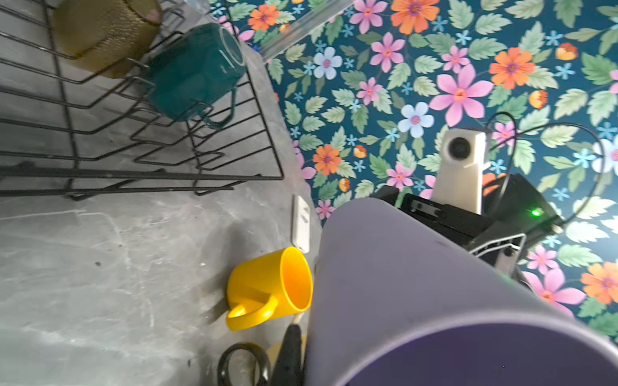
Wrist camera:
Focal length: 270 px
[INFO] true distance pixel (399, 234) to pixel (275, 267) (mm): 259
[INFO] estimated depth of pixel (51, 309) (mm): 213
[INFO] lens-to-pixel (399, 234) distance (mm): 107
